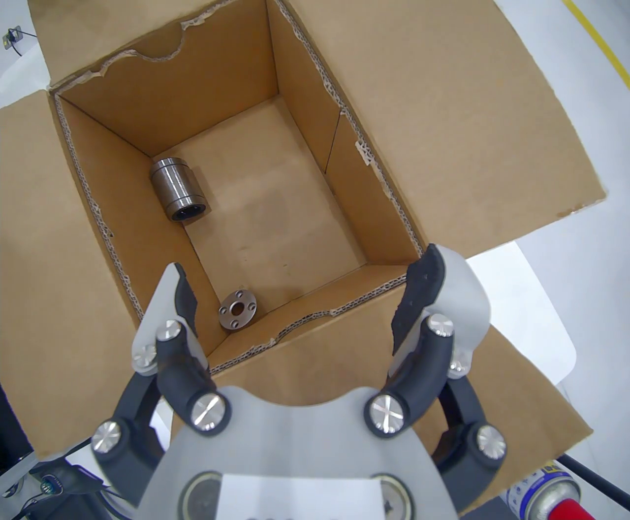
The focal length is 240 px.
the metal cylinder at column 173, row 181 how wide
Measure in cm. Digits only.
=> 5
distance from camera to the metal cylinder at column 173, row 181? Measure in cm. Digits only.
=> 30
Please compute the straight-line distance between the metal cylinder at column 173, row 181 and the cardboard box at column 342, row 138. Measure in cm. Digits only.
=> 22
